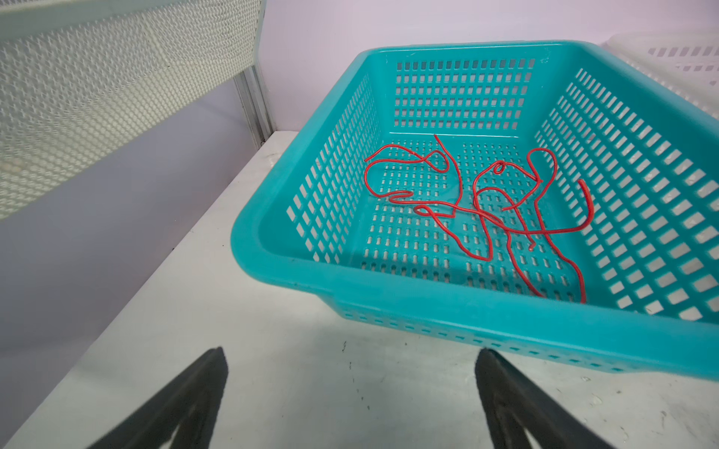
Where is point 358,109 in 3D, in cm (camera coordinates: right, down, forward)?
(0.7, -11.7, 28.5)

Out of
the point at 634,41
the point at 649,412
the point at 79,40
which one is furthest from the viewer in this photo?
the point at 634,41

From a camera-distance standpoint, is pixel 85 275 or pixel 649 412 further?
pixel 85 275

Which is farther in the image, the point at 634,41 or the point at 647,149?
the point at 634,41

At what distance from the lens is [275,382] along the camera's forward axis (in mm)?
173

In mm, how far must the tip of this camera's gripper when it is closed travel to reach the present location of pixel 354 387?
89

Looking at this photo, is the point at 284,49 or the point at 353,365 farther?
the point at 284,49

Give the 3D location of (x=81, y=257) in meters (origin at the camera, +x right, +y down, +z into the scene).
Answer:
(-0.247, 0.031, 0.230)

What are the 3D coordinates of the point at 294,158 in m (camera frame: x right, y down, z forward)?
(-0.039, -0.039, 0.169)

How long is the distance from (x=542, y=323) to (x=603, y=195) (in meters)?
0.19

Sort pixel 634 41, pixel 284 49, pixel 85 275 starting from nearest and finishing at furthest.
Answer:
pixel 85 275 < pixel 634 41 < pixel 284 49

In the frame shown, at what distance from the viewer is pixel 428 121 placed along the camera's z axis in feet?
1.19

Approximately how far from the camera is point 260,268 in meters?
0.11

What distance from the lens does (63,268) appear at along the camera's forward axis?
0.22 m

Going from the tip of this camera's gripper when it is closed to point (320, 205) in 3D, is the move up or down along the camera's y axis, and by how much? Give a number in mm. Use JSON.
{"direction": "up", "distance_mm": 62}

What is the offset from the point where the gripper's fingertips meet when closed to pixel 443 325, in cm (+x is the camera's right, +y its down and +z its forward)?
(3.2, -1.7, -0.7)

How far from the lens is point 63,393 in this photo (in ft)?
0.59

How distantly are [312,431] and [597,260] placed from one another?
236 mm

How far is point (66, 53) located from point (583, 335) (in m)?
0.20

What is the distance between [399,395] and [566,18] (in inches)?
16.55

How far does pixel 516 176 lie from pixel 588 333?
264mm

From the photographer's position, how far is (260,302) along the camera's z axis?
21.6 cm

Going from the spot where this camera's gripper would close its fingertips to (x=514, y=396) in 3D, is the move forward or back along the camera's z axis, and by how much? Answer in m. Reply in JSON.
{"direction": "back", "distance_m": 0.019}

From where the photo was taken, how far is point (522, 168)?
0.30 m

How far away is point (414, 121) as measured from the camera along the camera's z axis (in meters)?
0.37

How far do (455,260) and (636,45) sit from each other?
327mm

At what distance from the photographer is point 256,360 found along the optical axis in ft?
0.60
